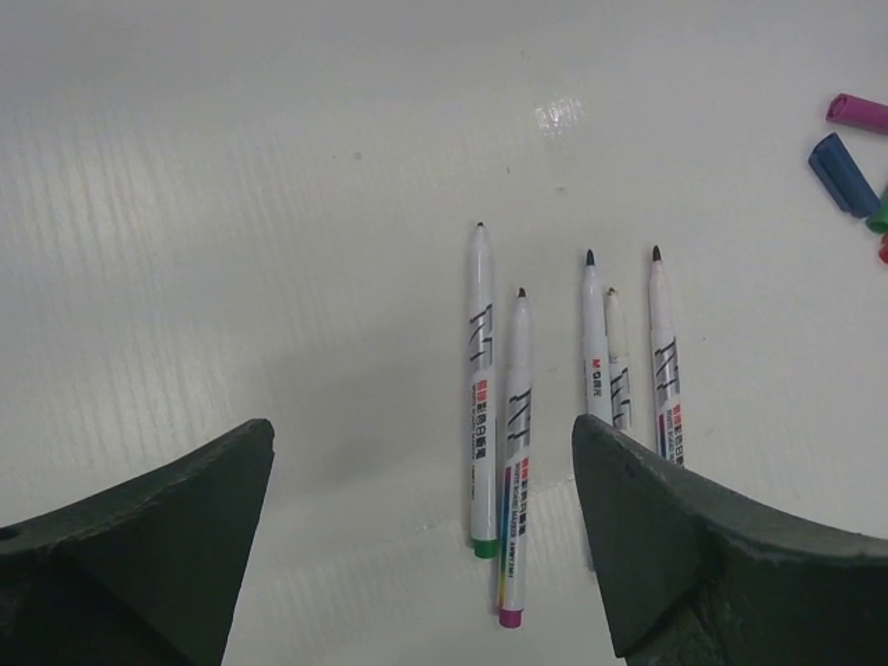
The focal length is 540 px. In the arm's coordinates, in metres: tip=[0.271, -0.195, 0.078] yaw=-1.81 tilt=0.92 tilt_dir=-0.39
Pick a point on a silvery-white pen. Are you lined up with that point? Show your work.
Silvery-white pen: at (482, 389)
Where the gripper would land if it went straight down: (395, 413)
Offset right in the picture ≈ 0.034 m
Offset up in the picture ≈ 0.009 m
Picture right, in the arm's axes = (cos(yaw), sin(yaw)) = (cos(-1.81), sin(-1.81)) = (-0.237, -0.972)
Picture up, in the arm's axes = (-sin(yaw), cos(yaw)) = (0.972, -0.237)
Move = offset right × picture right + offset up × picture up = 0.034 × (-0.237, -0.972) + 0.009 × (0.972, -0.237) = (0.001, -0.035) m
Goal = tip + move = (0.271, -0.195) + (0.001, -0.035) = (0.272, -0.230) m
Distance to move = √(0.001² + (-0.035)²) = 0.035 m
Lined up (within 0.02 m)? 0.035 ≥ 0.02, so no
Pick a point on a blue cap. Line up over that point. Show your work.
Blue cap: at (830, 160)
Where the gripper would land if it went straight down: (395, 413)
Offset right in the picture ≈ 0.198 m
Offset up in the picture ≈ 0.114 m
Picture right, in the arm's axes = (cos(yaw), sin(yaw)) = (cos(-1.81), sin(-1.81)) = (-0.237, -0.972)
Picture up, in the arm's axes = (-sin(yaw), cos(yaw)) = (0.972, -0.237)
Move = offset right × picture right + offset up × picture up = 0.198 × (-0.237, -0.972) + 0.114 × (0.972, -0.237) = (0.064, -0.219) m
Goal = tip + move = (0.271, -0.195) + (0.064, -0.219) = (0.335, -0.414) m
Distance to move = √(0.064² + (-0.219)²) = 0.228 m
Lined up before the move (within 0.02 m)? 0.228 ≥ 0.02, so no
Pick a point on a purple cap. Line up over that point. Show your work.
Purple cap: at (855, 111)
Where the gripper would land if it went straight down: (395, 413)
Offset right in the picture ≈ 0.210 m
Offset up in the picture ≈ 0.138 m
Picture right, in the arm's axes = (cos(yaw), sin(yaw)) = (cos(-1.81), sin(-1.81)) = (-0.237, -0.972)
Picture up, in the arm's axes = (-sin(yaw), cos(yaw)) = (0.972, -0.237)
Move = offset right × picture right + offset up × picture up = 0.210 × (-0.237, -0.972) + 0.138 × (0.972, -0.237) = (0.084, -0.237) m
Goal = tip + move = (0.271, -0.195) + (0.084, -0.237) = (0.355, -0.432) m
Distance to move = √(0.084² + (-0.237)²) = 0.251 m
Lined up before the move (within 0.02 m)? 0.251 ≥ 0.02, so no
